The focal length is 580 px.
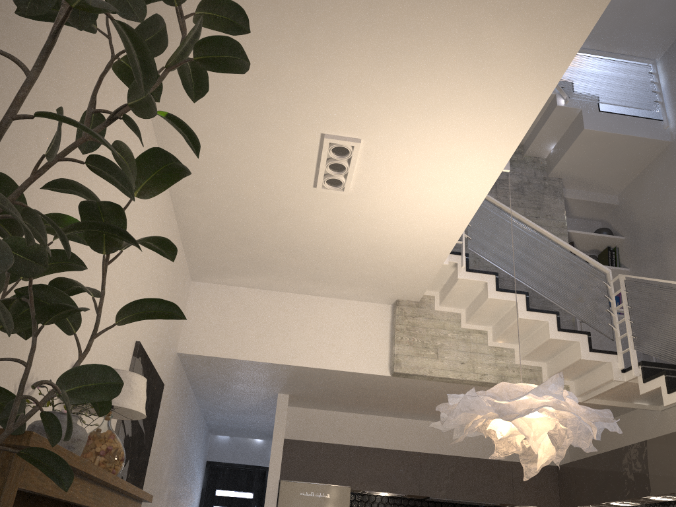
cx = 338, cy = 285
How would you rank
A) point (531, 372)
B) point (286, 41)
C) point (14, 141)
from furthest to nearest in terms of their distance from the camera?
point (531, 372)
point (286, 41)
point (14, 141)

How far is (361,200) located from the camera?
4697 millimetres

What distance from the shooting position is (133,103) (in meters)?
1.39

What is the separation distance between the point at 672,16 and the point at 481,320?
13.2 ft

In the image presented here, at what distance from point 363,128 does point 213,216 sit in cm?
178

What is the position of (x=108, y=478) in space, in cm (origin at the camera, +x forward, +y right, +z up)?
(231, -91, -76)

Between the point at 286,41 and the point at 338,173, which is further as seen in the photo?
the point at 338,173

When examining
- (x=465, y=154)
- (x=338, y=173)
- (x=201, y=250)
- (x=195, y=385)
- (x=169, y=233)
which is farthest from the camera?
(x=195, y=385)

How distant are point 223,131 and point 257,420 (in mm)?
5716

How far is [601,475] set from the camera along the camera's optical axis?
21.5ft

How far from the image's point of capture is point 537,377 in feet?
20.4

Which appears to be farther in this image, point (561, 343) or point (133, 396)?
point (561, 343)

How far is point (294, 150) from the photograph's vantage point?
4183 millimetres

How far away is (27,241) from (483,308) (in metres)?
5.28

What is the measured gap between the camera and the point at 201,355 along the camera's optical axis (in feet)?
19.9

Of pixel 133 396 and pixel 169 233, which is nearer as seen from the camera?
pixel 133 396

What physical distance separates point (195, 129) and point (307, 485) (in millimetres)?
4389

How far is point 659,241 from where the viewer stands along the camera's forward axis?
21.6 ft

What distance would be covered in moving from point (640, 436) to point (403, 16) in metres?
5.52

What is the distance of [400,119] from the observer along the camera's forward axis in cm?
381

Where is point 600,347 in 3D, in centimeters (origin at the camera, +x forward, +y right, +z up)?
(638, 287, -68)

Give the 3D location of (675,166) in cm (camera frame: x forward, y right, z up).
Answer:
(649, 374, 133)

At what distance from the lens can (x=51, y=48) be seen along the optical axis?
0.98 m
